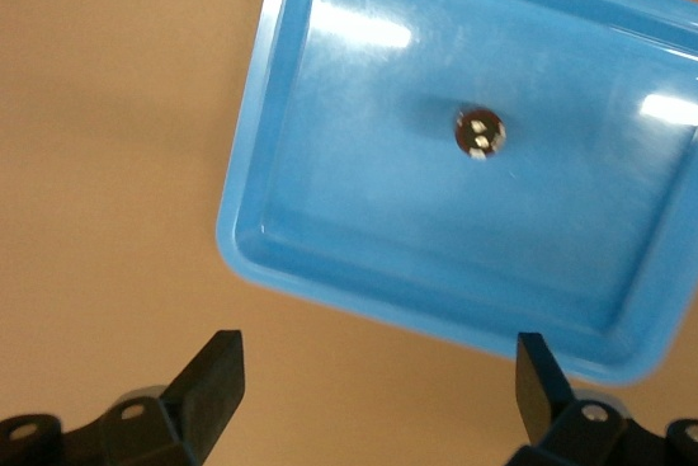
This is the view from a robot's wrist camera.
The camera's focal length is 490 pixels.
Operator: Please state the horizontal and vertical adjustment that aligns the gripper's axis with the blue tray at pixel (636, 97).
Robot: You'd go 16.7cm to the right and 10.1cm up.
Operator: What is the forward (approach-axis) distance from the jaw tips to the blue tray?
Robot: It's 18.6cm.
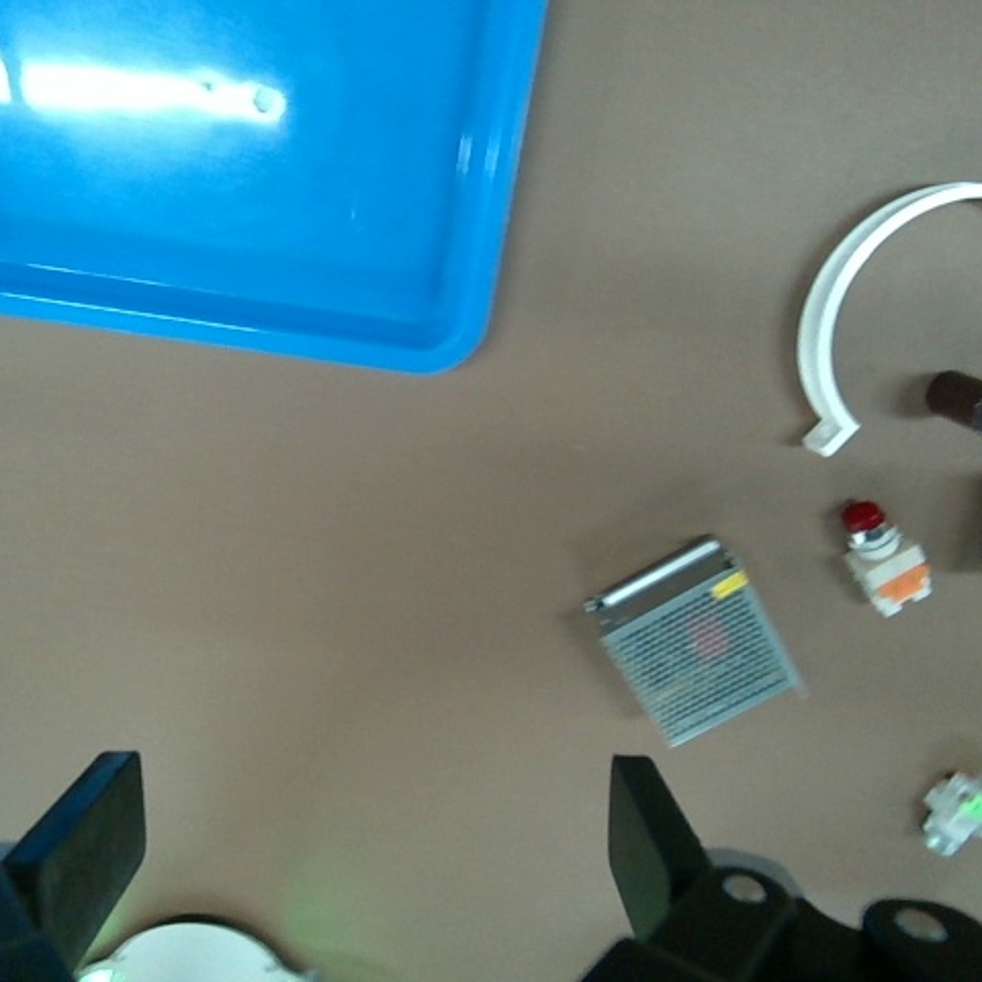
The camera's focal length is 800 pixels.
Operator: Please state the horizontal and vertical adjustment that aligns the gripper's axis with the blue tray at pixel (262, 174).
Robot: You'd go 8.1cm to the left and 21.9cm up.
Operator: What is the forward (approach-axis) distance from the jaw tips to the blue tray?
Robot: It's 29.7cm.
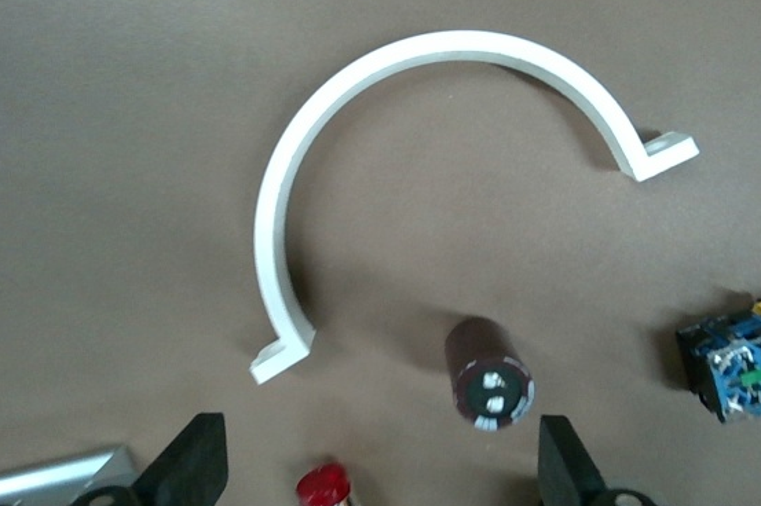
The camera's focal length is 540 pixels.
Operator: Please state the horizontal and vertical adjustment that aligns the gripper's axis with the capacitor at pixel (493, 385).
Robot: You'd go 3.8cm to the right and 1.2cm up.
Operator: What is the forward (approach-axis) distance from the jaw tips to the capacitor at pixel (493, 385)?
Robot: It's 3.1cm.
